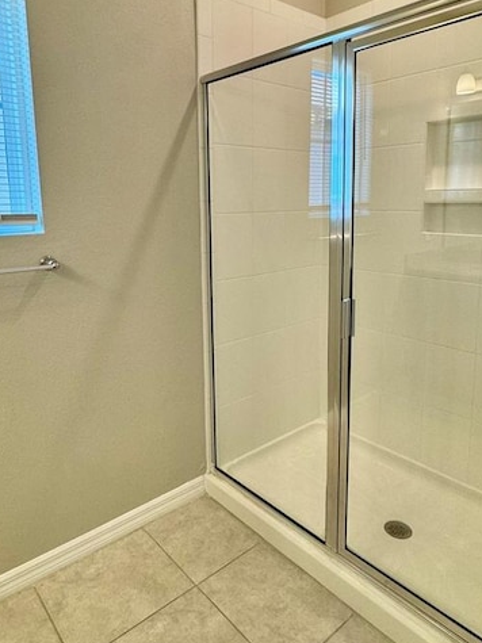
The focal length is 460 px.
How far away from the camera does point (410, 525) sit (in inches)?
74.7

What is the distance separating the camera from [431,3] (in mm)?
1103

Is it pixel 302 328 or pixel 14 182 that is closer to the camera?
pixel 14 182

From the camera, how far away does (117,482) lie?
6.17 feet

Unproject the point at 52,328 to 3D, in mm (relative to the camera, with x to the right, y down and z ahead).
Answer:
(-645, 10, 1580)

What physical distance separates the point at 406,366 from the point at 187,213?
1.24 metres

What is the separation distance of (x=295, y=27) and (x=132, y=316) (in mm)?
1553

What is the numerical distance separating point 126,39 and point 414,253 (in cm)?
147

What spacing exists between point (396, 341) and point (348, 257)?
757 millimetres

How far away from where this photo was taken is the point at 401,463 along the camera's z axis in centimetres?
226

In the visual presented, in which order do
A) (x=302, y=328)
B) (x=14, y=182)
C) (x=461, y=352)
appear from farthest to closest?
(x=302, y=328)
(x=461, y=352)
(x=14, y=182)

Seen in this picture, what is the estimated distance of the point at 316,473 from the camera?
7.09 feet

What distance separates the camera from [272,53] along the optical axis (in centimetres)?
156

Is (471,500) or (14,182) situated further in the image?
(471,500)

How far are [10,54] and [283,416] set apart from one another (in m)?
1.92

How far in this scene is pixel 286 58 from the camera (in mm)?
1653

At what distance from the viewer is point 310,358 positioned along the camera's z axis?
2.42 m

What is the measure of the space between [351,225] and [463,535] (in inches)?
49.3

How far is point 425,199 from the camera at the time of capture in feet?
6.43

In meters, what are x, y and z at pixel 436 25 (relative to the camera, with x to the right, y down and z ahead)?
(0.53, -0.81, 1.15)

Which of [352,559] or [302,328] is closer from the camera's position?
[352,559]

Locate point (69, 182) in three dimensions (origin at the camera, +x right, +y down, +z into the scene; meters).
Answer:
(-0.58, -0.48, 1.50)

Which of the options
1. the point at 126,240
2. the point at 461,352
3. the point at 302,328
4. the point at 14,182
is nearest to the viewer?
the point at 14,182
